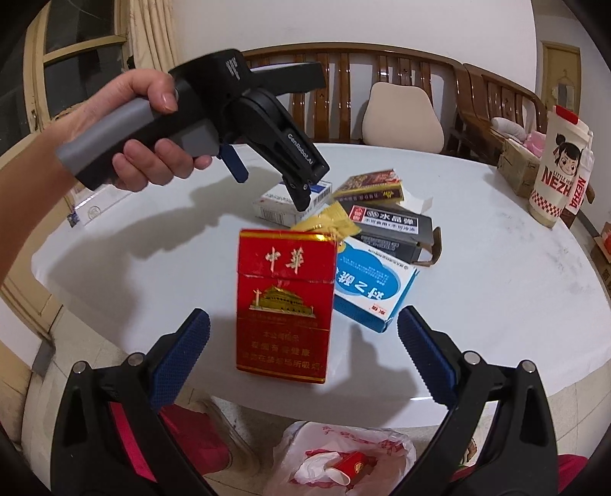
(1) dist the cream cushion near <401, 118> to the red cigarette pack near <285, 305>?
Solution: Approximately 113.8 cm
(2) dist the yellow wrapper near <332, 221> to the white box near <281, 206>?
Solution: Approximately 11.0 cm
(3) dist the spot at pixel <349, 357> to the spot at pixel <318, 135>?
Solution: Approximately 122.2 cm
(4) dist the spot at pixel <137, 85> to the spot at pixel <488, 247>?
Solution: Approximately 36.1 cm
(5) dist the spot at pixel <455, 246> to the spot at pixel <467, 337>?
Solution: Approximately 11.0 cm
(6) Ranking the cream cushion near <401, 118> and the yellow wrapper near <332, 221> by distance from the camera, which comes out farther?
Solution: The cream cushion
